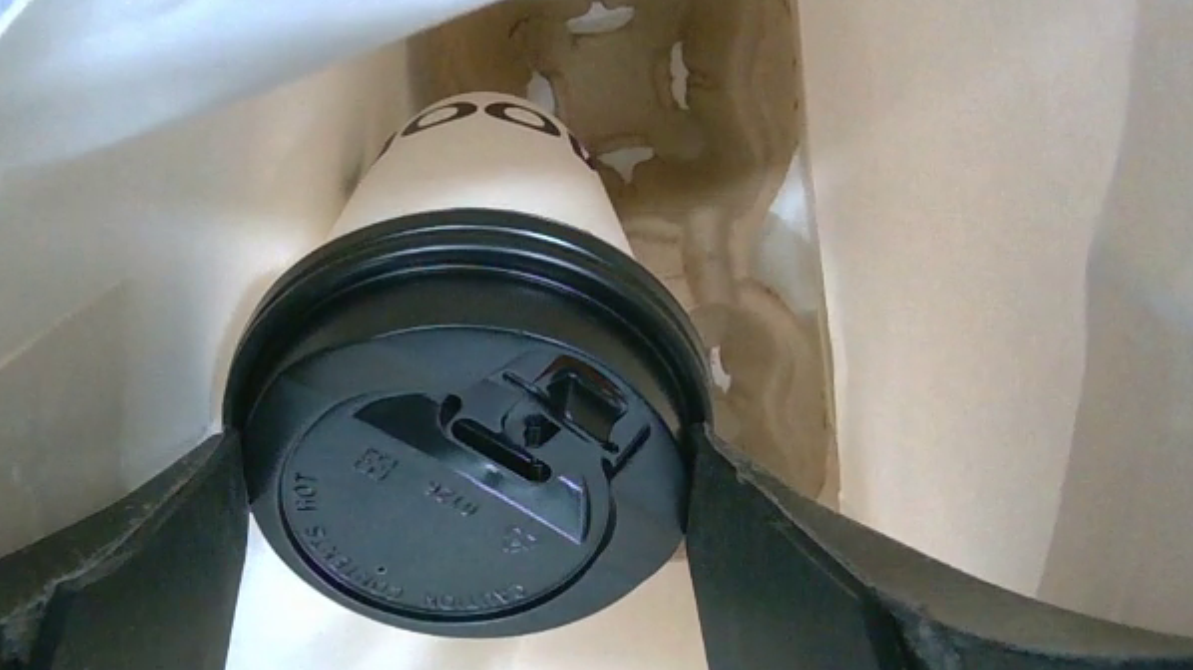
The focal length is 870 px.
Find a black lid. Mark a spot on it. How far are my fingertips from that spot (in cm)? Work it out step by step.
Where the fingertips would meet: pixel (469, 455), depth ~ 15.0 cm
Black lid: pixel (467, 385), depth ~ 12.6 cm
Ahead = object depth - fingertip depth = 12.6 - 15.0 = -2.4 cm
Right of the fingertips ~ 0.0 cm
Down from the fingertips ~ -1.3 cm
Distance = sqrt(ahead**2 + right**2 + down**2) = sqrt((-2.4)**2 + 0.0**2 + (-1.3)**2) = 2.7 cm
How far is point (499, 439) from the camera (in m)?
0.130
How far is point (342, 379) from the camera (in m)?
0.126
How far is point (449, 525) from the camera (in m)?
0.136
